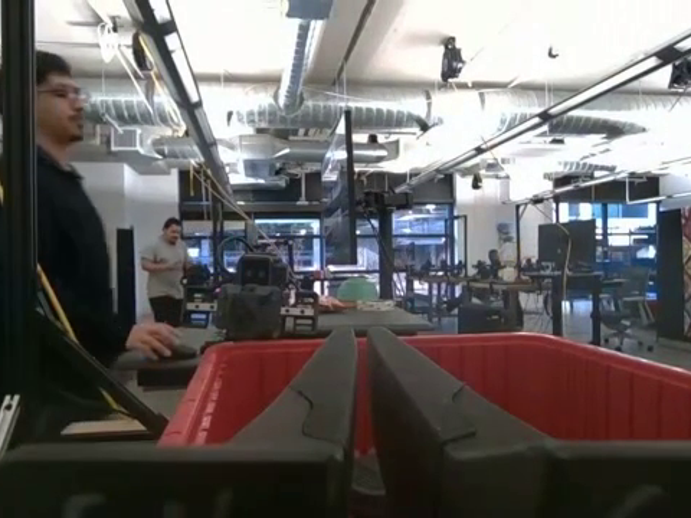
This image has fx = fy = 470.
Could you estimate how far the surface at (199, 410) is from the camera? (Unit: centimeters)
32.0 cm
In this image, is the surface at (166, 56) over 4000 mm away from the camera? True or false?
False
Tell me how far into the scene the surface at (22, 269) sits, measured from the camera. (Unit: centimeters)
69.9 cm
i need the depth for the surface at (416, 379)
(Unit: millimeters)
79 mm
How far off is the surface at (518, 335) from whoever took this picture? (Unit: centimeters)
63.3 cm
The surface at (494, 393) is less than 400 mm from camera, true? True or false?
False
